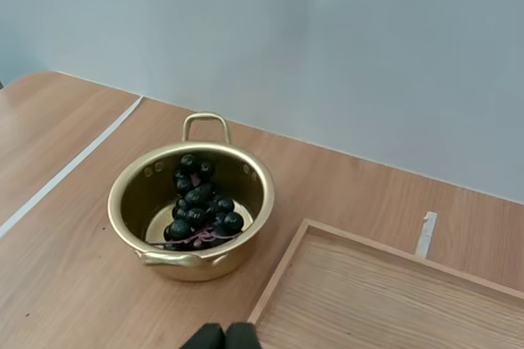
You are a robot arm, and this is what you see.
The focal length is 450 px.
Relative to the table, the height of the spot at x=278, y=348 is two centimetres.
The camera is forty centimetres above the table.
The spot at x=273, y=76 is nine centimetres above the table.
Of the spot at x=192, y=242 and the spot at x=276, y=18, the spot at x=192, y=242 is lower.
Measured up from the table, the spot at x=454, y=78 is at fourteen centimetres.
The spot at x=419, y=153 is three centimetres above the table.
